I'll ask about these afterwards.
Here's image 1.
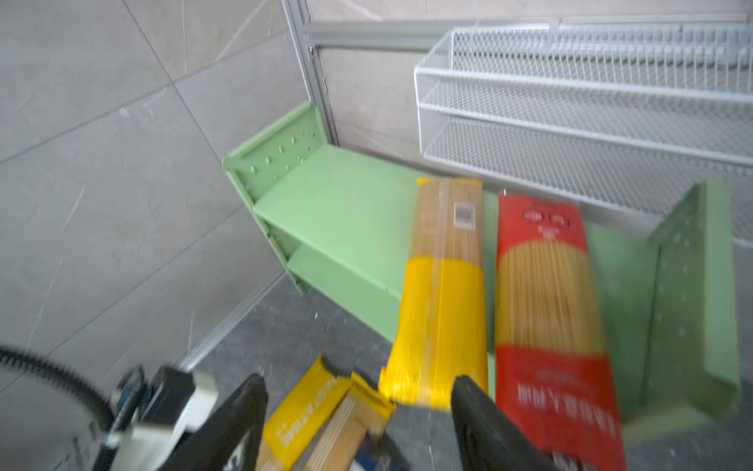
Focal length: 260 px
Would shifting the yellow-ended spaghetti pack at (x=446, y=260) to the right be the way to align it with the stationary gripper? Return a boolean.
False
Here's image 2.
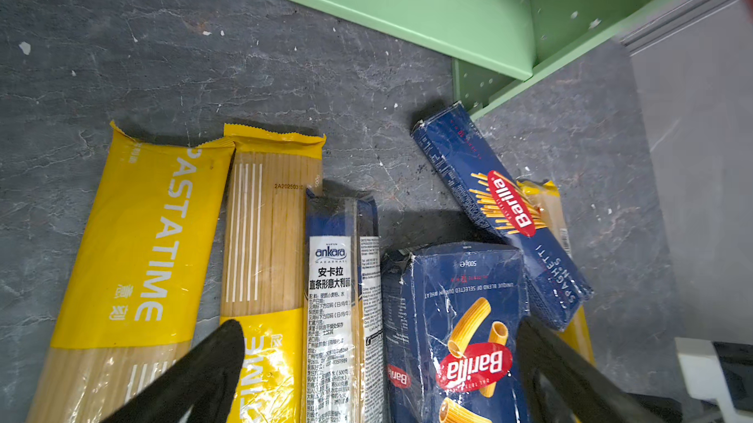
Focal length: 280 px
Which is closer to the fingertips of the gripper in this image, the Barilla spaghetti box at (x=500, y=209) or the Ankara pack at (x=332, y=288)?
Ankara pack
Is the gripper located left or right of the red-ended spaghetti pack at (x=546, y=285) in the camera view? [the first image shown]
left
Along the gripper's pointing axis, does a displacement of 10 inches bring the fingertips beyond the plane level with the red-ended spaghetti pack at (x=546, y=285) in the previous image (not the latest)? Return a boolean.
True
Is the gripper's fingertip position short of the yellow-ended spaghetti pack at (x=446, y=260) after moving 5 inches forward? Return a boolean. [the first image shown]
True
